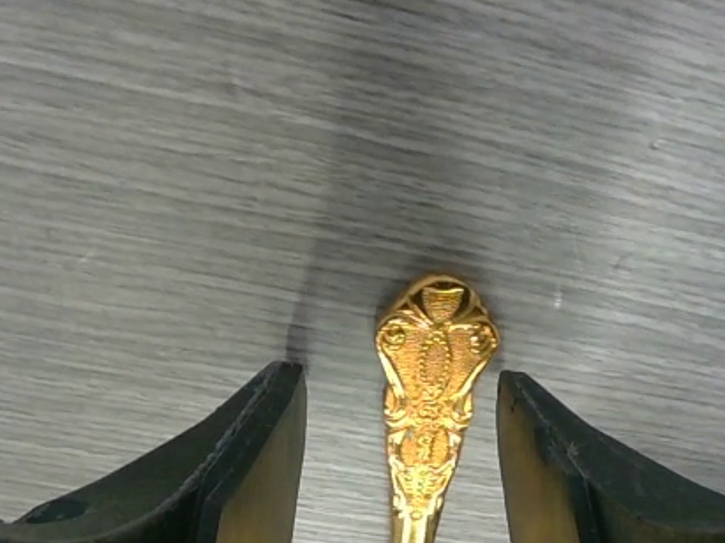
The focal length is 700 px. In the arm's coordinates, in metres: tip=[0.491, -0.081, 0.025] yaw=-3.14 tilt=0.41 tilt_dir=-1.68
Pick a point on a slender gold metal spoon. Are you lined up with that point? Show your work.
Slender gold metal spoon: at (438, 339)
Where the gripper would land: (398, 380)
Offset right in the picture: about 0.008 m
Offset up in the picture: about 0.010 m
Picture right, in the arm's axes = (cos(yaw), sin(yaw)) = (cos(-3.14), sin(-3.14)) = (-1.000, -0.002)
Picture up, in the arm's axes = (-sin(yaw), cos(yaw)) = (0.002, -1.000)
Move = offset right * picture right + offset up * picture up = 0.008 * (-1.000, -0.002) + 0.010 * (0.002, -1.000) = (-0.008, -0.010) m
Goal = tip + move = (0.491, -0.081) + (-0.008, -0.010) = (0.483, -0.091) m
Distance to move = sqrt((-0.008)^2 + (-0.010)^2) = 0.013 m
Lined up (within 0.02 m)? 0.013 < 0.02, so yes
